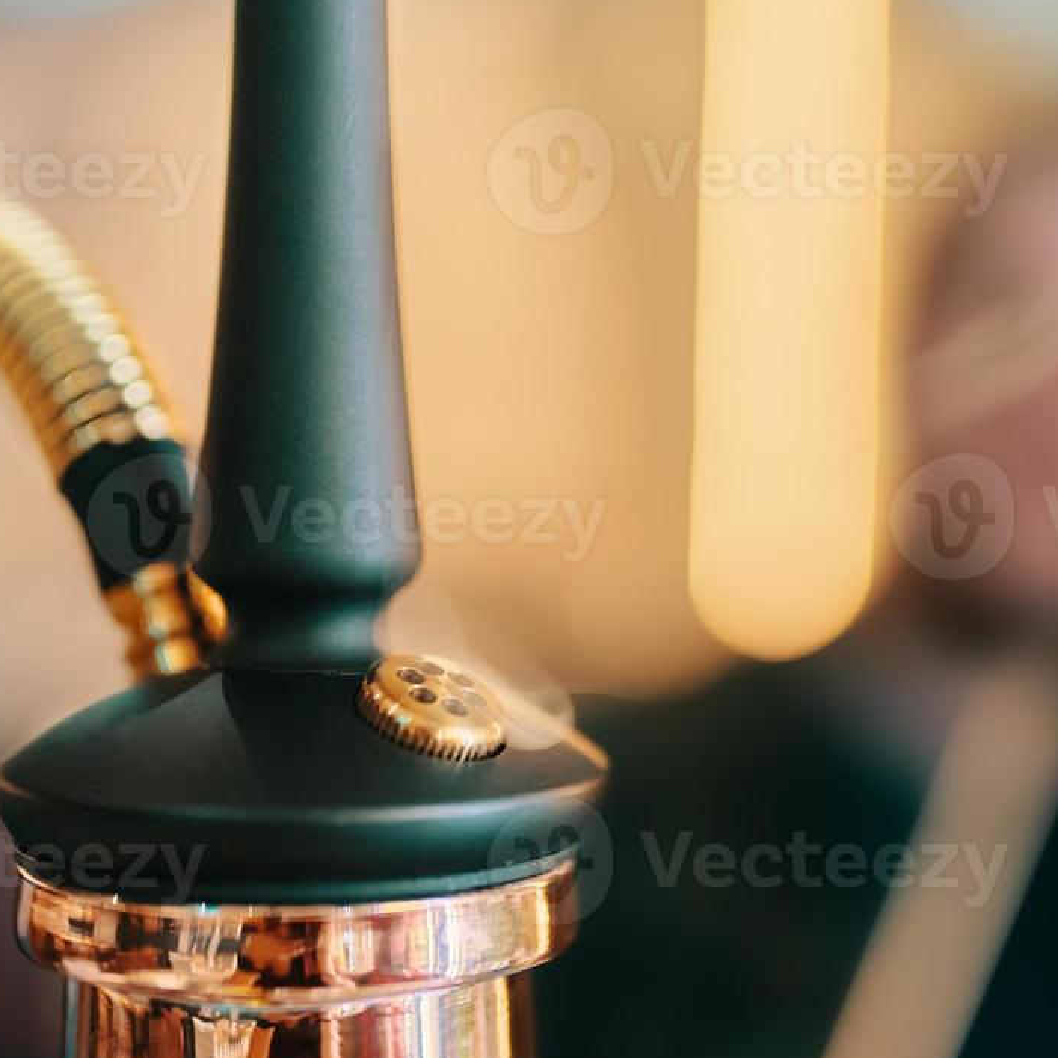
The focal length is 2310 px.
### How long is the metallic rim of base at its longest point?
around 5.4 centimeters

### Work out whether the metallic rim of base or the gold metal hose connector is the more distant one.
the gold metal hose connector

